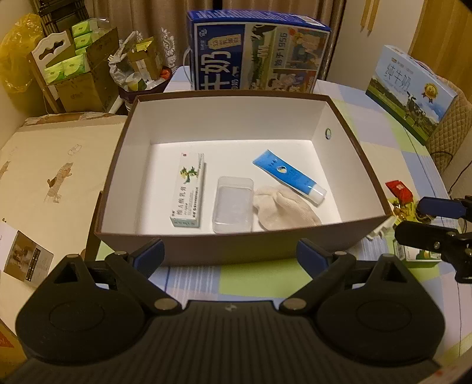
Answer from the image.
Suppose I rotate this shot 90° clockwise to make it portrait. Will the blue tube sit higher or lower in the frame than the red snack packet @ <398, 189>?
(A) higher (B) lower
A
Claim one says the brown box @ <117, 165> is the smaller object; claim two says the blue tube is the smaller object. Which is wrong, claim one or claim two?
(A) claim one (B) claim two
A
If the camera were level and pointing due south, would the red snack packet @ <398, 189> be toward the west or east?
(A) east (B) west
B
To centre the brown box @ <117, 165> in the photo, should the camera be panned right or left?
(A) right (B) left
B
